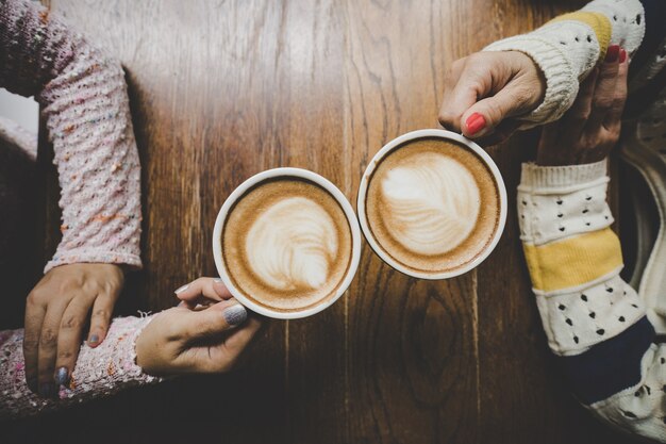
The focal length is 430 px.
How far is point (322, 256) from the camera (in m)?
0.29
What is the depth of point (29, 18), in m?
0.32
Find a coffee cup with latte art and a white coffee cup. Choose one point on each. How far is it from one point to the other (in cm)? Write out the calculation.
Coffee cup with latte art: pixel (286, 243), depth ≈ 28.6 cm
White coffee cup: pixel (240, 195), depth ≈ 28.3 cm
Gap in the image plane ≈ 4.3 cm
Depth gap = 28.6 - 28.3 = 0.3 cm
Total distance = √(gap in the image plane² + depth gap²) = √(4.3² + 0.3²) = 4.3 cm
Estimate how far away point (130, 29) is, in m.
0.39
